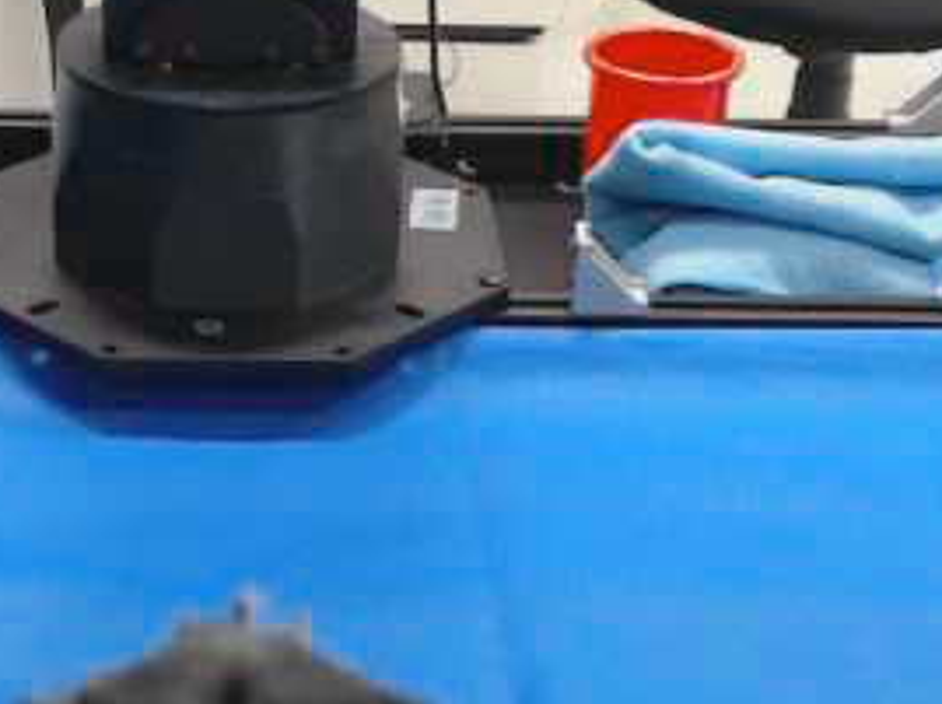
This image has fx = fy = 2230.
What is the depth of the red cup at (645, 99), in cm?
95.6
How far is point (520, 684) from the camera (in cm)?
65.0
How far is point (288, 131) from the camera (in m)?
0.77
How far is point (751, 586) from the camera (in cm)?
69.9
